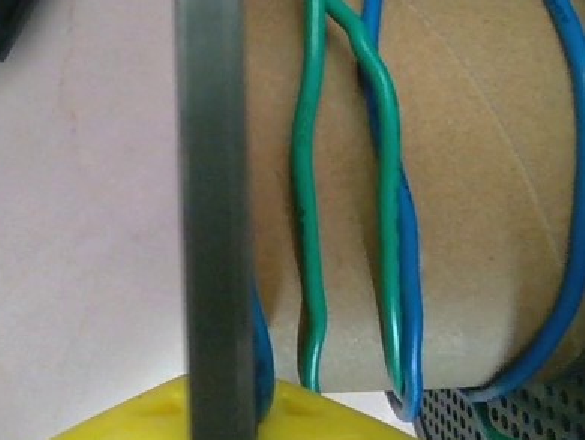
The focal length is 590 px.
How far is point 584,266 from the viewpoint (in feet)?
0.314

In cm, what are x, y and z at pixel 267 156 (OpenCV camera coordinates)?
(-0.4, -1.0, 9.3)

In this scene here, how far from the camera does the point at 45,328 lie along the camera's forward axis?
31.3cm

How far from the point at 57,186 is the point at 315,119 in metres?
0.263

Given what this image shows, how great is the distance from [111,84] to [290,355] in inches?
10.65

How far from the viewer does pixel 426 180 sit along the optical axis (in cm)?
9.7

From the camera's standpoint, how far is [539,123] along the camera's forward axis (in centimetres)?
9.7

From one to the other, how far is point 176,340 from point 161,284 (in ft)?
0.105

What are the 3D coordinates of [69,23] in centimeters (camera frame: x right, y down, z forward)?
(-13.0, -11.5, 32.6)

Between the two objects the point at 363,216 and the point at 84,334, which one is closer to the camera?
the point at 363,216

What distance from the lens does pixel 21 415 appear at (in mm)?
308

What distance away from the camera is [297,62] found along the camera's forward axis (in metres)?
0.094

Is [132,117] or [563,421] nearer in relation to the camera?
[563,421]

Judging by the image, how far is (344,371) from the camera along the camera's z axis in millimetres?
106

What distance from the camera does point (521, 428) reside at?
0.122 metres

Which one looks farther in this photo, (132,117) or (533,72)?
(132,117)

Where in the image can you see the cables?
(407,253)
